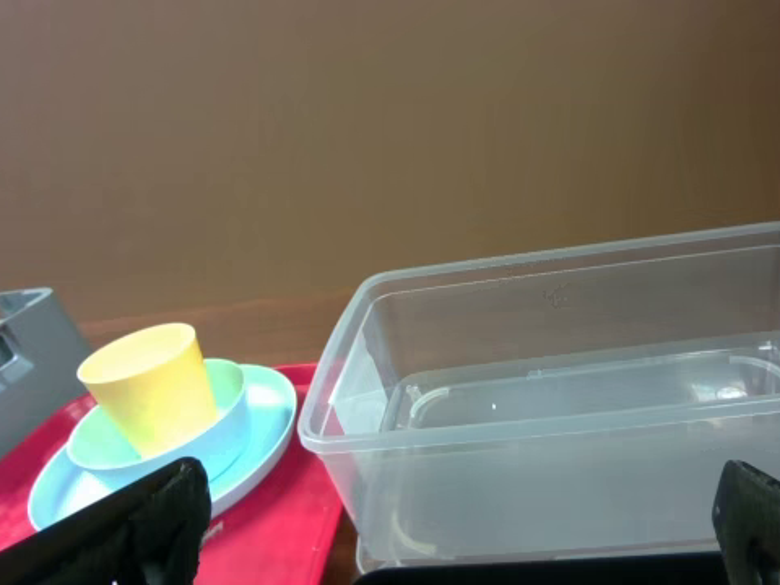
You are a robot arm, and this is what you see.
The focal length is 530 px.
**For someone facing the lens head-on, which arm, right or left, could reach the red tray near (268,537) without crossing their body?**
right

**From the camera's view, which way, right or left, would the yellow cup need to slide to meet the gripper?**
right

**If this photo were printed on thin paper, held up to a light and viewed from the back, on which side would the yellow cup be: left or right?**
right

